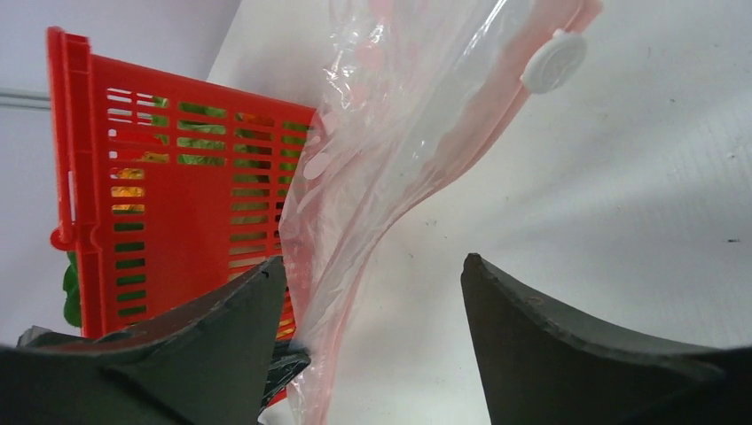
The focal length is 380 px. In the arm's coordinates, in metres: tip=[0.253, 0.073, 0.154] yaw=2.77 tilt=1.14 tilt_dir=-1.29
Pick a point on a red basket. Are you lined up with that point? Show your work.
Red basket: pixel (177, 195)
Where the gripper would land if lowered straight down: (549, 233)
Gap right in the image ≈ -0.260 m
Gap up in the image ≈ 0.022 m
Image right, in the arm's axes = (cos(yaw), sin(yaw)) = (cos(2.77), sin(2.77)) = (-0.932, 0.363)
Image up, in the arm's axes = (-sin(yaw), cos(yaw)) = (-0.363, -0.932)
Move = gap right × image right + gap up × image up = -0.260 × (-0.932, 0.363) + 0.022 × (-0.363, -0.932) = (0.234, -0.115) m
Target = tip + move = (0.253, 0.073) + (0.234, -0.115) = (0.487, -0.042) m
Distance to move = √(0.234² + (-0.115)²) = 0.261 m
Lined up (within 0.02 m)? 0.261 ≥ 0.02, so no
